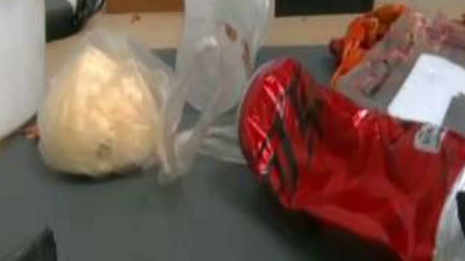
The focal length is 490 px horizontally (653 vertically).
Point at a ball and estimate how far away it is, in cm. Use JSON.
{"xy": [98, 113], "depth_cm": 30.0}
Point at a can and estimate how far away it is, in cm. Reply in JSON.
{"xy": [364, 173], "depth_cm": 23.0}
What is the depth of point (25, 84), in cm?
37.5
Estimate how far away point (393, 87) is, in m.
0.35
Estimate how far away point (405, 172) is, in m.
0.21
